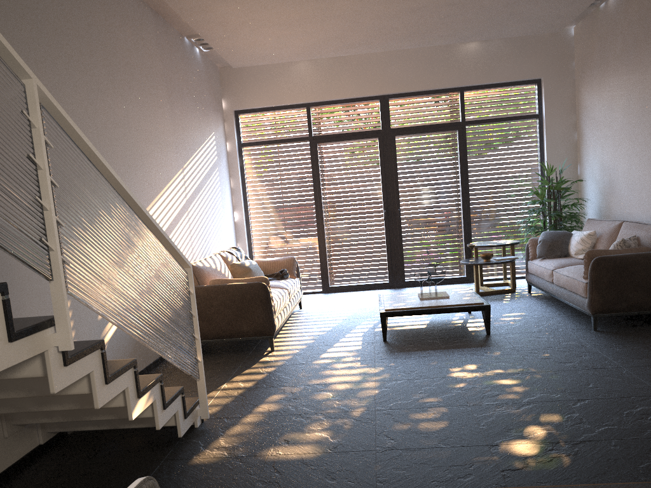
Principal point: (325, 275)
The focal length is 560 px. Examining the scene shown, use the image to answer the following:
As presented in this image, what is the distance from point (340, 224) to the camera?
28.7 feet

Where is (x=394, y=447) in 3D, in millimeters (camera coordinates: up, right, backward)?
(-951, 380, -3099)

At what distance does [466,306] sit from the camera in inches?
210

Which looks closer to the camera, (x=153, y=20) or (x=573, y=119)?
(x=153, y=20)

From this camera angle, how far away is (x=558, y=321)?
5.65 meters

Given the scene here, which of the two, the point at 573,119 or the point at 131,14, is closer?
the point at 131,14

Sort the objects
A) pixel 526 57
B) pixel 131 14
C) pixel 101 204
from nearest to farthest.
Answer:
pixel 101 204 → pixel 131 14 → pixel 526 57

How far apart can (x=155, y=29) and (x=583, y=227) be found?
5941mm

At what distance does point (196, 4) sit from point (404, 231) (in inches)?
176

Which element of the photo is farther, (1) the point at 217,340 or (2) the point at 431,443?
(1) the point at 217,340

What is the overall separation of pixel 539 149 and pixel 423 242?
216 cm

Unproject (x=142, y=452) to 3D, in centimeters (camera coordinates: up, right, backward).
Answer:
(-105, -108, -333)

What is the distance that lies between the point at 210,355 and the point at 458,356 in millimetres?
2368

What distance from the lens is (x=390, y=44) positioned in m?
7.53

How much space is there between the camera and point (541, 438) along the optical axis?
3060 millimetres

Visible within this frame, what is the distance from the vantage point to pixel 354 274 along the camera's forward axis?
8824 millimetres

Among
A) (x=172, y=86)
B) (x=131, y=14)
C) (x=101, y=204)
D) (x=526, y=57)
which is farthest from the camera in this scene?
(x=526, y=57)

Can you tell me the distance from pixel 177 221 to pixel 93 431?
290 cm

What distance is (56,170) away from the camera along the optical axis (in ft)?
7.00

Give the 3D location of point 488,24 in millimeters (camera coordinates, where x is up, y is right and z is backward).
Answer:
(3130, 2037, -7031)

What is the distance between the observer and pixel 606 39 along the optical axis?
22.7 feet

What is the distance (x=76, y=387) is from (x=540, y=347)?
375cm

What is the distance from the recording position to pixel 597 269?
508cm
